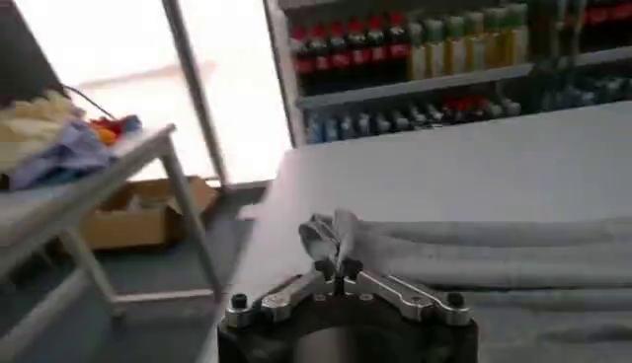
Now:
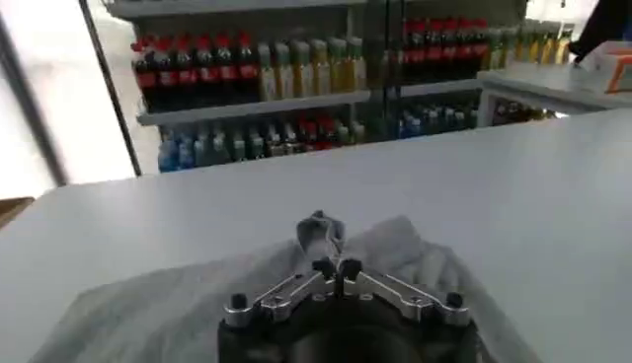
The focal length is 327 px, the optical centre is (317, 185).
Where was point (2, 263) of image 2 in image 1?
[292, 198]
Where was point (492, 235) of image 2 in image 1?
out of view
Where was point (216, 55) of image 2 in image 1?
[368, 37]
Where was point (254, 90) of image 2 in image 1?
[403, 69]
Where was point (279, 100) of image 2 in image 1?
[429, 78]
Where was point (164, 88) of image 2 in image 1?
[320, 72]
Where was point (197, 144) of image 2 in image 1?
[343, 126]
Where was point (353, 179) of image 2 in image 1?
[599, 136]
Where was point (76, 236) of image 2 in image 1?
[335, 181]
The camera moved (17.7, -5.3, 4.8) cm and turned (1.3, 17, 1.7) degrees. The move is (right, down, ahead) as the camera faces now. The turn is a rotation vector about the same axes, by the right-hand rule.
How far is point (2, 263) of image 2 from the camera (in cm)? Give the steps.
Same point in image 1: (292, 198)
Lens distortion: small
With the camera's turn undone = (292, 198) rotated by (-1.3, -17, -1.7) degrees = (190, 209)
Shift in x = 190 − 2 = 188 px
Pixels from centre = 190 − 317 = -127 px
Depth = (focal length × move right − pixels from centre × move ahead) / shift = (327 × 17.7 − (-127) × 4.8) / 188 = (5787.9 − (-609.6)) / 188 = 6397.5 / 188 = 34.0 cm
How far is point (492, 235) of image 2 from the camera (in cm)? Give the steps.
Same point in image 1: out of view, so can't triangulate
Depth by eye ≈ 33.6 cm
